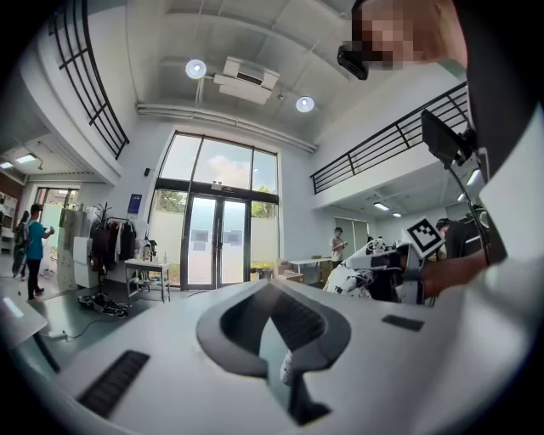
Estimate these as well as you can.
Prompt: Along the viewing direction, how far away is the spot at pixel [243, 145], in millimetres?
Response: 3924 mm.

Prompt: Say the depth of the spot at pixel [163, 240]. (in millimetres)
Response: 2538 mm.

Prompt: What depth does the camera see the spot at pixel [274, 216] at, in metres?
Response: 3.885 m.

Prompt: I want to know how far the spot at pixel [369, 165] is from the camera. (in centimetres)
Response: 267.7 cm.

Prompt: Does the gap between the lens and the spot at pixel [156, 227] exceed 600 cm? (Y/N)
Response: N.

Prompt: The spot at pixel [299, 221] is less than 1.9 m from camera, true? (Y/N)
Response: N.

